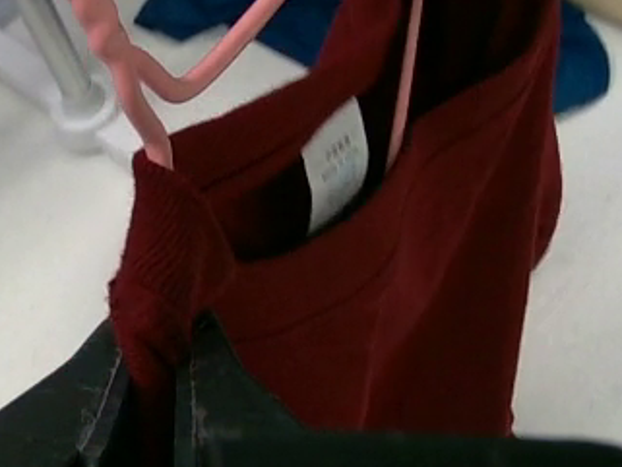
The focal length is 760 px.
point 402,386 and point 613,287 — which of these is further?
point 613,287

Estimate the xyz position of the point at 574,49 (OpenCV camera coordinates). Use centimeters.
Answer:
(18.1, -12.8, 56.1)

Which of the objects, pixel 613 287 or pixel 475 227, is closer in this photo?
pixel 475 227

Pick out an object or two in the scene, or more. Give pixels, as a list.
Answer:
- pink wire (237, 37)

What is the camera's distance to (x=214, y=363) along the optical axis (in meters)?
0.116

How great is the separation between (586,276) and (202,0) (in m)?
0.357

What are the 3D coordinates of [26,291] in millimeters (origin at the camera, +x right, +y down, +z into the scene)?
(-211, 43, 538)

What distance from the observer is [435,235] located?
11.46 inches

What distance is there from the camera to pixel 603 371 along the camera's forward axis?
0.483 m

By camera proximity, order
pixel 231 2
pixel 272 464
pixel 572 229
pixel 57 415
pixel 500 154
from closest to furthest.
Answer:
1. pixel 272 464
2. pixel 57 415
3. pixel 500 154
4. pixel 572 229
5. pixel 231 2

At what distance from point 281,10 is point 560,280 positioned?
0.978 feet

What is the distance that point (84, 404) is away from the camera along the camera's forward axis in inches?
3.63

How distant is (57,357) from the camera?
0.513 meters

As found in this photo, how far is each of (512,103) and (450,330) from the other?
9.5cm

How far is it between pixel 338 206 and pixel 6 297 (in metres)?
0.389

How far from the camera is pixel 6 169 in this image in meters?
0.586

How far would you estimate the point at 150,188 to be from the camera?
0.432ft

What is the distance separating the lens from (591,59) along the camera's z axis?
56.0 centimetres
